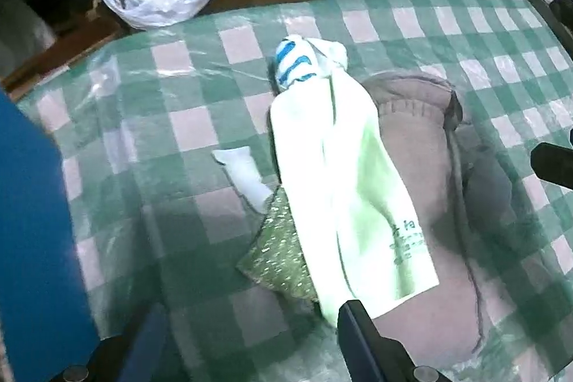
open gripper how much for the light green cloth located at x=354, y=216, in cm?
I'd say 7.2 centimeters.
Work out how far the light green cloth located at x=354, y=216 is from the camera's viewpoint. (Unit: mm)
I'd say 218 millimeters.
